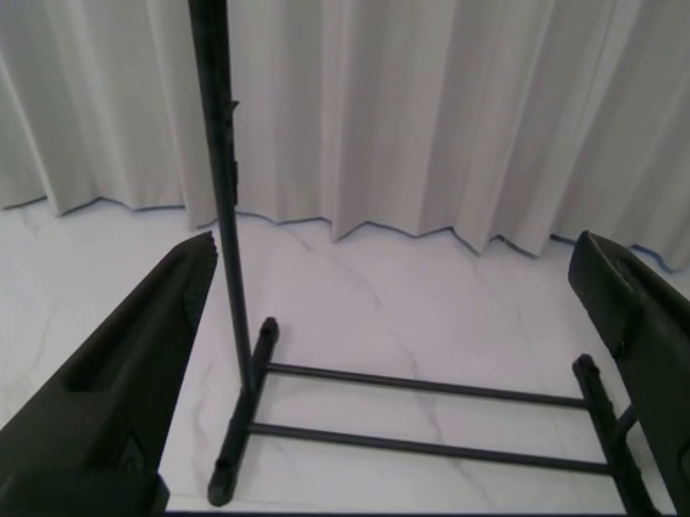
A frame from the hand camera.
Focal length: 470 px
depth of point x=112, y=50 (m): 1.133
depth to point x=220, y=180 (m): 0.586
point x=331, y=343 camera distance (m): 1.064
